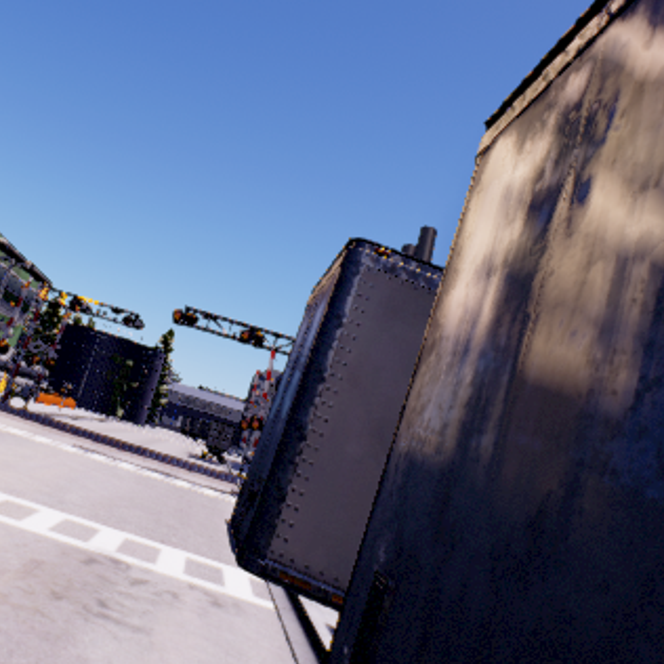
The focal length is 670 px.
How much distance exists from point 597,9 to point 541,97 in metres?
0.40

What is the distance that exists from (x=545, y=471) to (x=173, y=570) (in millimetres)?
13063

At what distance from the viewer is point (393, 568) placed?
2705 mm

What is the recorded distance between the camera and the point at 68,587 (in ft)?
33.2

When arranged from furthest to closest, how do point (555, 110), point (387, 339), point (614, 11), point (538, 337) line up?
1. point (387, 339)
2. point (555, 110)
3. point (614, 11)
4. point (538, 337)

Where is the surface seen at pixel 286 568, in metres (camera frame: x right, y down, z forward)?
(-0.40, 1.76, 5.54)

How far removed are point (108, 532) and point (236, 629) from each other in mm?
5226

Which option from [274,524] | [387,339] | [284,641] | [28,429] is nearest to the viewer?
[274,524]

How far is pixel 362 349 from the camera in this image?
589cm

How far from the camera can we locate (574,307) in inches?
78.1

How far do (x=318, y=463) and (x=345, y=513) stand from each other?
1.39 feet

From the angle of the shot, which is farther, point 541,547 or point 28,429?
point 28,429

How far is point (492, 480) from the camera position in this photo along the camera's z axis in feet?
6.99

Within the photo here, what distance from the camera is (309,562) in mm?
5583

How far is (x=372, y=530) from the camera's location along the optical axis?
3.14m

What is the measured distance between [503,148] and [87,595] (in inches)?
368

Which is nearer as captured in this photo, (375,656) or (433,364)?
(375,656)

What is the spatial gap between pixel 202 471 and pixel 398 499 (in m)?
38.8

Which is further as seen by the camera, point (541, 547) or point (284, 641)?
point (284, 641)

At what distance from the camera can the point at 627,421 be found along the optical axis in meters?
1.58

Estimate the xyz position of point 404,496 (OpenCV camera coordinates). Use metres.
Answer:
(0.26, 0.62, 2.87)

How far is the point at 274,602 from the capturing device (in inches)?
544

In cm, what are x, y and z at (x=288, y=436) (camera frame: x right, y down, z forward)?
(-39, 81, 572)
